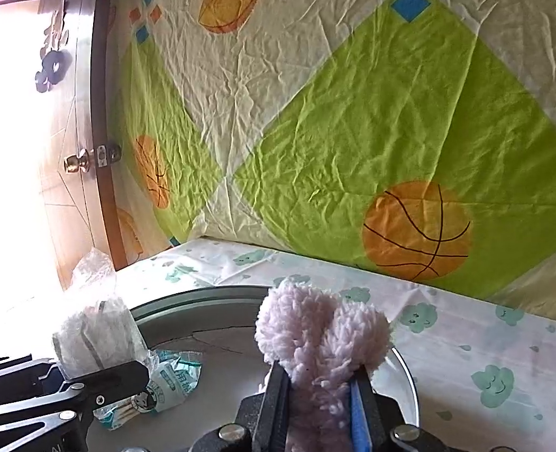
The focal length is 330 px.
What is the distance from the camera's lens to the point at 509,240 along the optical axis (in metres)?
0.316

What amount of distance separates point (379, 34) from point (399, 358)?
1.184 feet

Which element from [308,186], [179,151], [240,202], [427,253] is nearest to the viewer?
[427,253]

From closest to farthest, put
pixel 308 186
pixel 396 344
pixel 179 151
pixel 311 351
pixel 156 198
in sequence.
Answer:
pixel 311 351 → pixel 396 344 → pixel 308 186 → pixel 179 151 → pixel 156 198

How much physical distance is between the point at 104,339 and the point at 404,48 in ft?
1.317

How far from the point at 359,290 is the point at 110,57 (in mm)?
818

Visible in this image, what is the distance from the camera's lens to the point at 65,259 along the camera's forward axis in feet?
3.639

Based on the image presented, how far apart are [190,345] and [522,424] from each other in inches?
12.70

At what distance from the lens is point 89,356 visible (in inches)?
5.55

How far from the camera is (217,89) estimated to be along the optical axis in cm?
51.3

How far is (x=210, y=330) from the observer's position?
0.320 meters

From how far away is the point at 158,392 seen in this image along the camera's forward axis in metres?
0.225

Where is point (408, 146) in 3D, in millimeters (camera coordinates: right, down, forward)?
(151, -100, 358)

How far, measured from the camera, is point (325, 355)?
106 mm

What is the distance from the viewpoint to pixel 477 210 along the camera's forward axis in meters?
0.328

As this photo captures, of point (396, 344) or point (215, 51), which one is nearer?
point (396, 344)

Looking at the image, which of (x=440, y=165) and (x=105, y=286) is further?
(x=440, y=165)

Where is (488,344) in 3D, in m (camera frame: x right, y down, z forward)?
(0.228, 0.122, 0.282)

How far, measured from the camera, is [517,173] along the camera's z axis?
11.27 inches

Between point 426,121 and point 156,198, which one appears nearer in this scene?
point 426,121

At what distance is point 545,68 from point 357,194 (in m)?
0.294

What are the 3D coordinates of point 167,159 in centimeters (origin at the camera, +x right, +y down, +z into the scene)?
(-22.8, -14.4, 64.1)

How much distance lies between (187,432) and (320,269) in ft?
1.063
